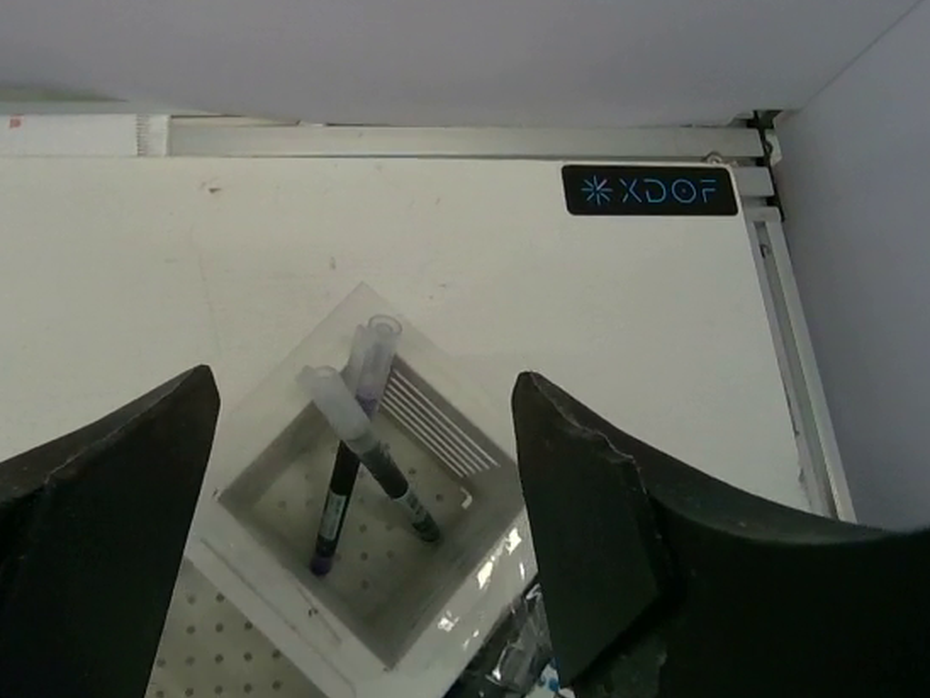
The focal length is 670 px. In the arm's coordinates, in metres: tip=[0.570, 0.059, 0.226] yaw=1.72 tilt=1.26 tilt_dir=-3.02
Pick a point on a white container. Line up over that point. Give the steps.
White container: pixel (347, 617)
Where the gripper would land: (355, 448)
Gap right in the image: about -0.002 m
Gap up in the image: about -0.052 m
Image right, in the arm's axes = (cos(yaw), sin(yaw)) = (cos(1.72), sin(1.72)) = (-0.149, 0.989)
Image up, in the arm's axes = (-sin(yaw), cos(yaw)) = (-0.989, -0.149)
Move = gap right * image right + gap up * image up = -0.002 * (-0.149, 0.989) + (-0.052) * (-0.989, -0.149) = (0.052, 0.006) m
Target = tip + move = (0.570, 0.059) + (0.052, 0.006) = (0.622, 0.065) m
Length of the move = sqrt(0.052^2 + 0.006^2) = 0.052 m
Lined up to begin with (within 0.02 m)? 0.052 >= 0.02, so no
